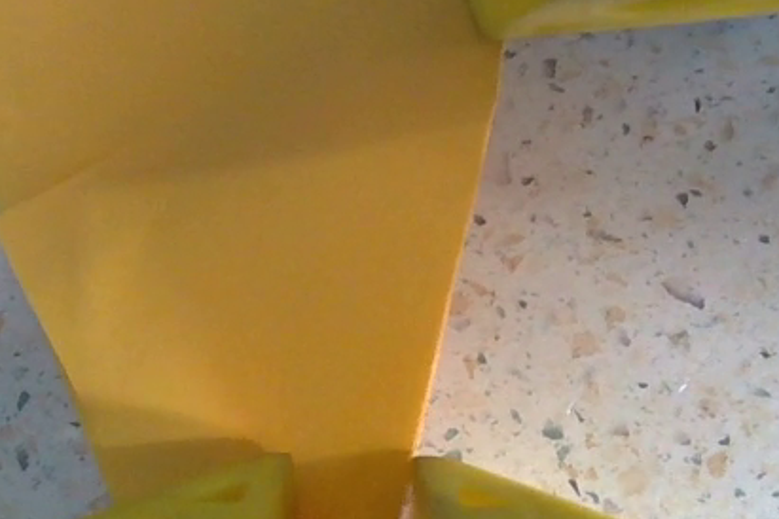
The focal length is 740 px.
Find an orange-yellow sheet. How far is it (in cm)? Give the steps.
Location: (220, 71)
Edges: (9, 256), (495, 73)
Apparent size = √((495 - 9)² + (256 - 73)²) = 519 px
Actual size ≈ 8.1 cm
Distance = focal length × actual size / apparent size = 740 × 8.1 / 519 = 11.5 cm
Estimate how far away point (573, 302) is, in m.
0.108
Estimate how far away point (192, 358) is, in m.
0.106
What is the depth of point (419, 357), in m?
0.106
